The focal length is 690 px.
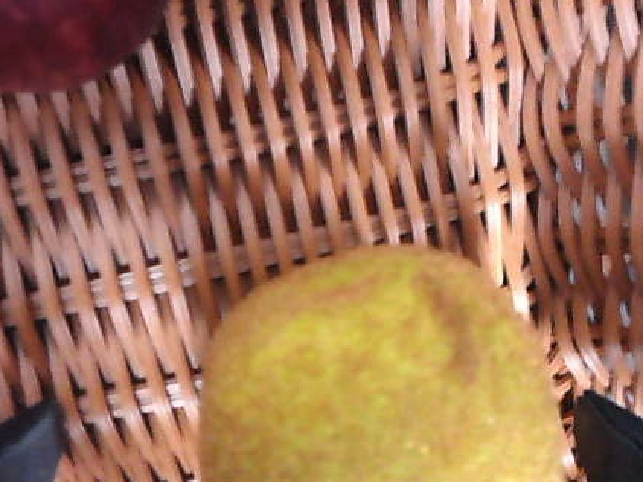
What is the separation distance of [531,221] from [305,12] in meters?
0.06

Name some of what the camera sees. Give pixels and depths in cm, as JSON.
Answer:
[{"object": "woven wicker basket", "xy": [433, 127], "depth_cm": 13.5}, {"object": "brownish-orange oval fruit", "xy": [383, 435], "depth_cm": 9.2}]

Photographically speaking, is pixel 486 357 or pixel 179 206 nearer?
pixel 486 357

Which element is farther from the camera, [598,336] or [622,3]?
[598,336]

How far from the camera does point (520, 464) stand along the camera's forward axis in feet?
0.33

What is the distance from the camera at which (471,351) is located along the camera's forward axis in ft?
0.32

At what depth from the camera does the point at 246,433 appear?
95 millimetres

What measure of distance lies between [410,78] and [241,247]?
0.05 metres

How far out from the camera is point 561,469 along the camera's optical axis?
0.11 meters

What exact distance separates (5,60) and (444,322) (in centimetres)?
6.5

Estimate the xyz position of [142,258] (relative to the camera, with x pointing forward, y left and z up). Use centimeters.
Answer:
(13.2, 3.4, -0.3)

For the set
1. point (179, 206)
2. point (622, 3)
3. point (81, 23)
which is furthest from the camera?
point (179, 206)

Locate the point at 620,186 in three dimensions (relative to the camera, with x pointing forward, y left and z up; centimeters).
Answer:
(11.8, -5.1, 0.9)

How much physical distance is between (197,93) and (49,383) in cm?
6.3

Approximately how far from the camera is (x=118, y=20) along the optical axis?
88 millimetres

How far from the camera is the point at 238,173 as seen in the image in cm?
13.3

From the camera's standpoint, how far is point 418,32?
0.13 m

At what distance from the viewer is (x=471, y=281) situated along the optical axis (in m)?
0.10
